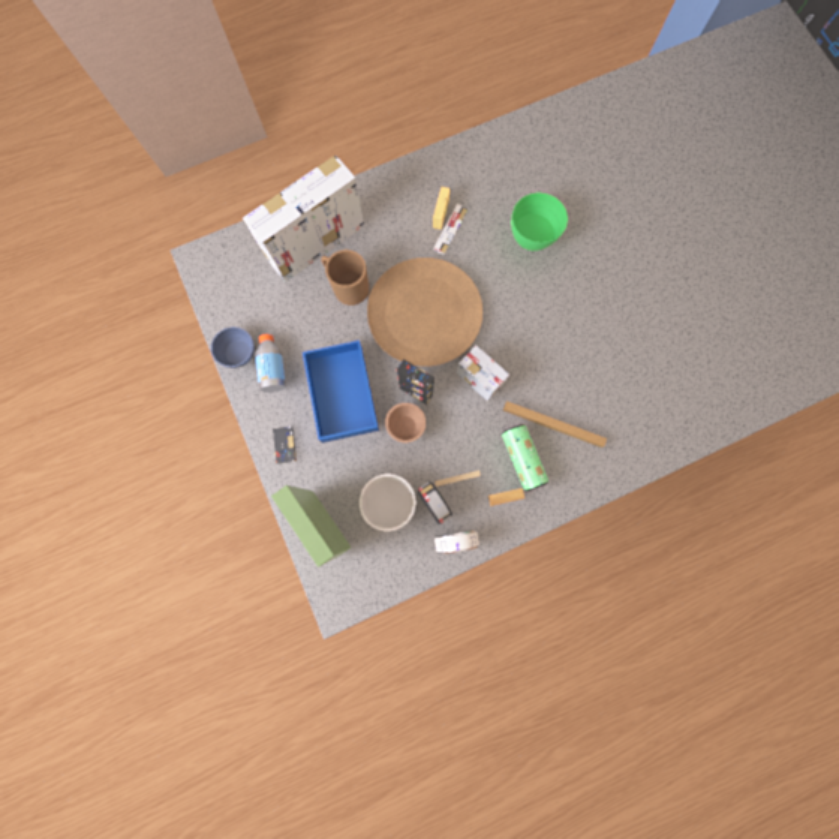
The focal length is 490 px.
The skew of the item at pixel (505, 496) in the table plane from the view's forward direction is 79 degrees.
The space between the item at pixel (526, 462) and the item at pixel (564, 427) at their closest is 0.8 in.
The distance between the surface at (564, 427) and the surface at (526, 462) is 4.8 in.
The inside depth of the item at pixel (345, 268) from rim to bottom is 3.5 in.
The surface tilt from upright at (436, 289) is 90 degrees.
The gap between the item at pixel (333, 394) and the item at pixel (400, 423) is 0.7 in.
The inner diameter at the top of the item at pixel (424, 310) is 10.1 in.
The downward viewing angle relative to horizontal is 79 degrees.
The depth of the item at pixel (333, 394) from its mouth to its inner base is 1.7 in.
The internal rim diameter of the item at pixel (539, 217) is 4.8 in.
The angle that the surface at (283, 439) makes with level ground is 1 degree.
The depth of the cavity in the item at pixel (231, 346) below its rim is 1.5 in.
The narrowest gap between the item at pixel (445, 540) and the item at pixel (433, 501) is 0.8 in.
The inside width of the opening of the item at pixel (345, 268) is 3.1 in.
